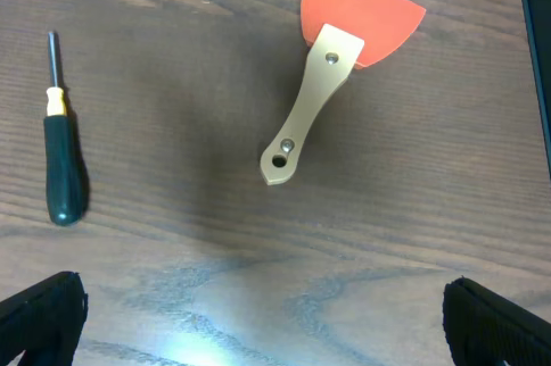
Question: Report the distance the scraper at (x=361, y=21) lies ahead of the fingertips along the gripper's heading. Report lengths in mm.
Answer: 236 millimeters.

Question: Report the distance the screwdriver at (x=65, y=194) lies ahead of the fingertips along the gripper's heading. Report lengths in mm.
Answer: 137 millimeters.

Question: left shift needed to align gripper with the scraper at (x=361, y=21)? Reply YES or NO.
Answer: NO

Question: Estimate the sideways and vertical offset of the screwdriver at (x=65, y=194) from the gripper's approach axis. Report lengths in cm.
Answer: The gripper should go 13.2 centimeters left and 5.2 centimeters down.

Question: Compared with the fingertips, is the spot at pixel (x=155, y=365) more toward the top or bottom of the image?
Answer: The spot at pixel (x=155, y=365) is closer to the bottom edge than the fingertips.

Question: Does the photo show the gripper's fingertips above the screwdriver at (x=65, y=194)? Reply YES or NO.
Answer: NO.

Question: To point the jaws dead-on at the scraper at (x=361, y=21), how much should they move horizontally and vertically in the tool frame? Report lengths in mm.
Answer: Aligning the claw with the scraper at (x=361, y=21) in the end effector's frame takes 74 millimeters right and 47 millimeters up.

